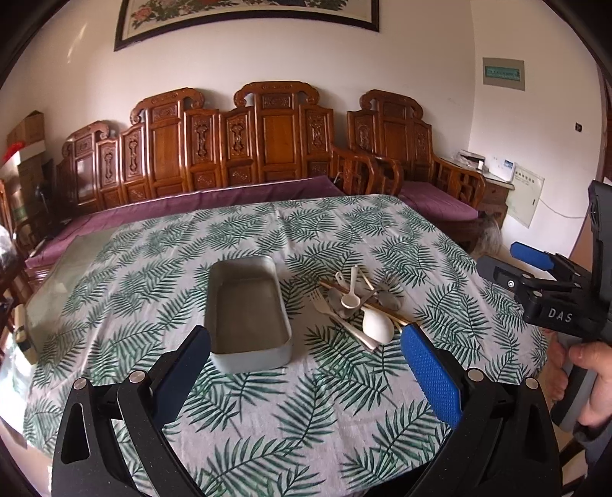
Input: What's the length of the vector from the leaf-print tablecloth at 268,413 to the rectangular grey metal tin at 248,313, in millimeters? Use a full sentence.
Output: A straight line from the leaf-print tablecloth at 268,413 to the rectangular grey metal tin at 248,313 would be 181 mm long.
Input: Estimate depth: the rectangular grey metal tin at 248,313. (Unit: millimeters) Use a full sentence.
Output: The distance from the camera to the rectangular grey metal tin at 248,313 is 394 mm.
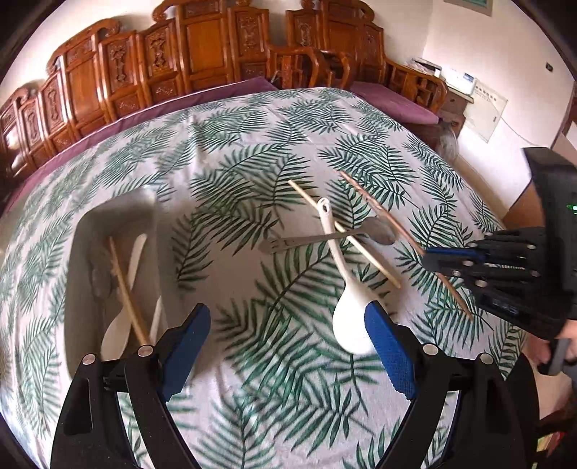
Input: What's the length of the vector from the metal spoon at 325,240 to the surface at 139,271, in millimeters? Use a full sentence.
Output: A straight line from the metal spoon at 325,240 to the surface at 139,271 would be 214 mm long.
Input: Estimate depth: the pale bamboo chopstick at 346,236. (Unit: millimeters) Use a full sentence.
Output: The distance from the camera to the pale bamboo chopstick at 346,236 is 246 mm.
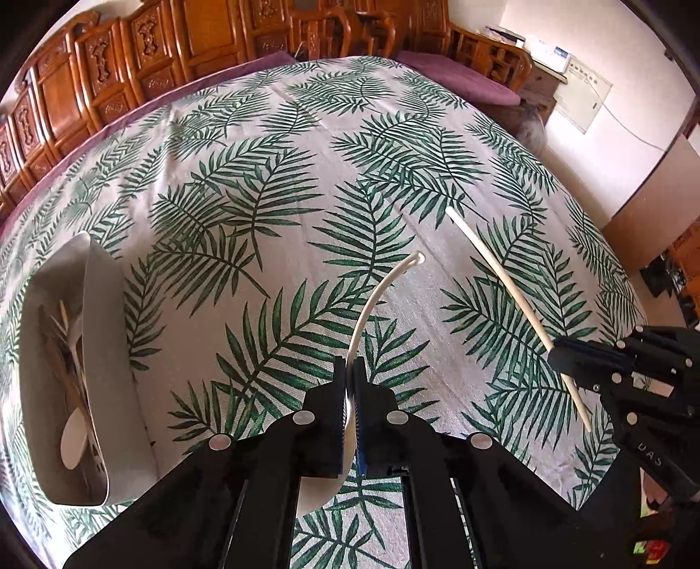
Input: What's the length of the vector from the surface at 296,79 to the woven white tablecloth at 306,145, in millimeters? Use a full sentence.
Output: A straight line from the surface at 296,79 to the woven white tablecloth at 306,145 would be 252 mm long.
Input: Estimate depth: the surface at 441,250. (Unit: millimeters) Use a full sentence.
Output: The distance from the camera to the surface at 441,250 is 208 mm.
